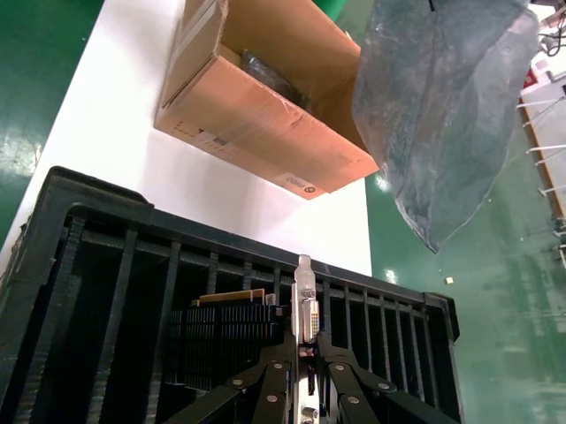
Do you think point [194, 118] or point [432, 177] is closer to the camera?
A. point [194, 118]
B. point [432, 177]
B

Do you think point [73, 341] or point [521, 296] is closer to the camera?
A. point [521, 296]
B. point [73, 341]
B

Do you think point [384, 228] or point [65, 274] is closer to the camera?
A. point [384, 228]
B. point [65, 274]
B

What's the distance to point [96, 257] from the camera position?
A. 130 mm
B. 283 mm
B

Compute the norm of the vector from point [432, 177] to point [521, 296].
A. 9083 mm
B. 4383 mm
B

